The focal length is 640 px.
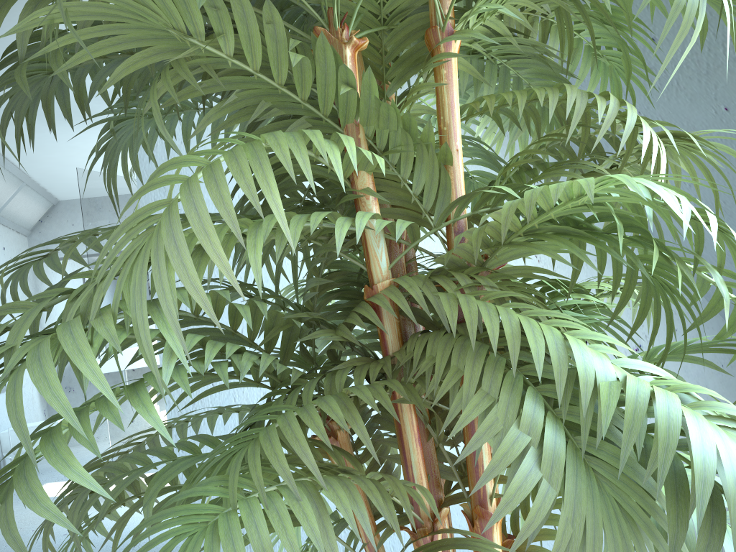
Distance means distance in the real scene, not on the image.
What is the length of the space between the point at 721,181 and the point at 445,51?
1233mm

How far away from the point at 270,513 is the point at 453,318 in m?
0.21

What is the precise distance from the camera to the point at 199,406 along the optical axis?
1.65m

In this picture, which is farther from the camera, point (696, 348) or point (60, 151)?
point (60, 151)

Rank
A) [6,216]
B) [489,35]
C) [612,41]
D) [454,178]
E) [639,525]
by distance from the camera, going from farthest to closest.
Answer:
[6,216]
[612,41]
[489,35]
[454,178]
[639,525]

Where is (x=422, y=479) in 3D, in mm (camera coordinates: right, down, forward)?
(55, 203, 637)

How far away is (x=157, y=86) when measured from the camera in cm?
58

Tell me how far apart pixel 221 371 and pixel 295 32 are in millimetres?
561

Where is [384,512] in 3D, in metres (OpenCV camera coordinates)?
(0.01, 0.17, 0.46)

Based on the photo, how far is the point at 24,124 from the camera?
1.63m

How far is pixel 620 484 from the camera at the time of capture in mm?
429

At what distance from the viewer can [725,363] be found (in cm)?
201

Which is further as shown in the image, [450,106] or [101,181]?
[101,181]

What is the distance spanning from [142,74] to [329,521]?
551 mm

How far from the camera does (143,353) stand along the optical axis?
0.45 meters

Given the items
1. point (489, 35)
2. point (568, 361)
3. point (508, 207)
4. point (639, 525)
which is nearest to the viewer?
point (639, 525)

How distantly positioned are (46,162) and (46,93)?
107 cm

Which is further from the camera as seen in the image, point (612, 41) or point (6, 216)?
point (6, 216)

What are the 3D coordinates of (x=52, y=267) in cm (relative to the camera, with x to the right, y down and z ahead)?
(-39, -1, 78)

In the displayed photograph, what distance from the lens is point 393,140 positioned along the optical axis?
25.2 inches

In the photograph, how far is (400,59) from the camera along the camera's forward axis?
0.73 metres

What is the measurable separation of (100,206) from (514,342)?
4.71 ft

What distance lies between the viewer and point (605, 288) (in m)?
0.79
